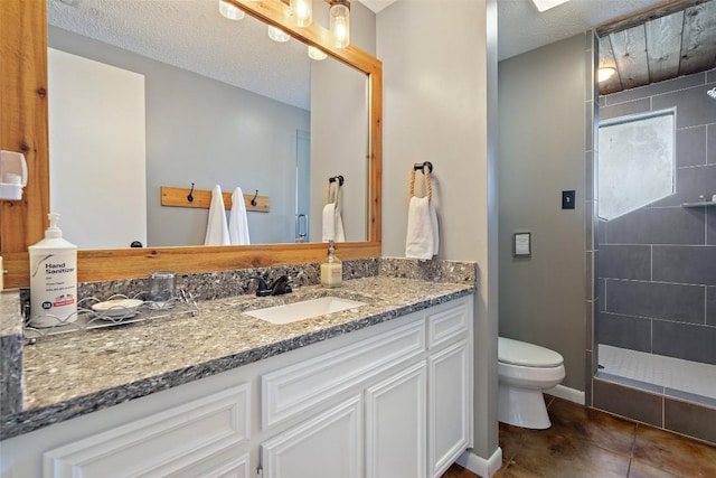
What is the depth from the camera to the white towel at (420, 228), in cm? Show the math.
Edge pixels: (426, 196), (421, 260)
Physical size across the line of sight ~ 31.4 cm
Size in pixels = sqrt((426 - 421)**2 + (260 - 196)**2) = 64 px
Focal length ~ 330 px
Distance from the camera = focal length * physical size / size in pixels = 330 * 31.4 / 64 = 161.9 cm
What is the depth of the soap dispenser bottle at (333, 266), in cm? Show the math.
Edge pixels: (331, 240), (331, 287)
Physical size across the line of sight ~ 21.6 cm
Size in pixels = 287 - 240 = 47 px
Distance from the camera = focal length * physical size / size in pixels = 330 * 21.6 / 47 = 151.7 cm
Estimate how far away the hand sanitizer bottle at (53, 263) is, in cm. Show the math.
Edge pixels: (52, 212), (52, 326)
Physical size across the line of sight ~ 27.7 cm
Size in pixels = 326 - 212 = 114 px
Distance from the camera = focal length * physical size / size in pixels = 330 * 27.7 / 114 = 80.2 cm
